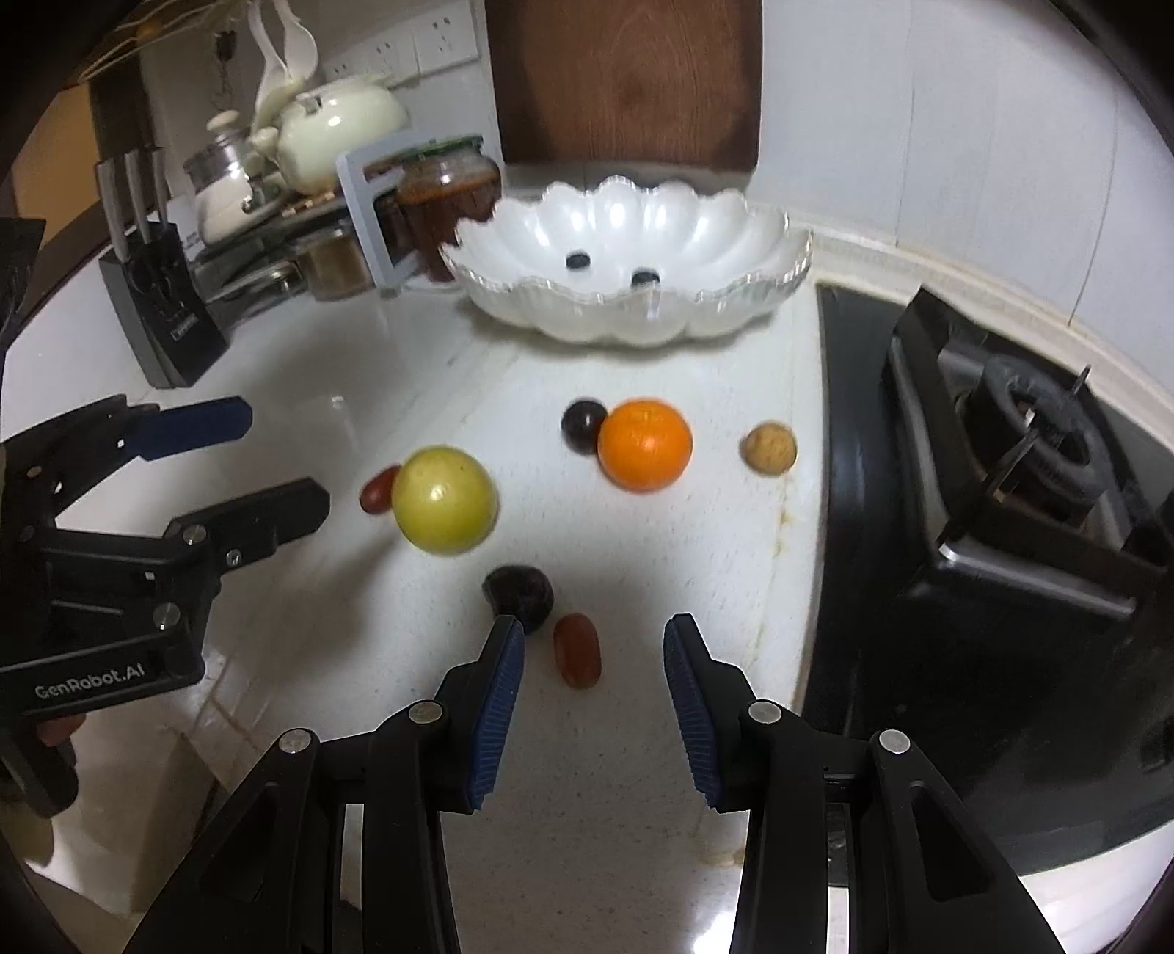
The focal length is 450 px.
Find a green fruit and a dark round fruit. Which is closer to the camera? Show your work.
Green fruit: pixel (442, 494), depth ≈ 18.0 cm
Dark round fruit: pixel (585, 415), depth ≈ 22.3 cm
Comparison: 18.0 < 22.3
Answer: green fruit
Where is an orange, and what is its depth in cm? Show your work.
Position in the image: (646, 439)
Opposite edges: (598, 445), (692, 445)
Size in pixels = 692 − 598 = 94 px
True size ≈ 4.3 cm
Distance from the camera = focal length × true size / size in pixels = 450 × 4.3 / 94 = 20.6 cm
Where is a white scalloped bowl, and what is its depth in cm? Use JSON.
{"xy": [727, 260], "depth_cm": 35.2}
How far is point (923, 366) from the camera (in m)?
0.208
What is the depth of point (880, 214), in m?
0.311
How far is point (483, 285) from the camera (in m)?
0.243
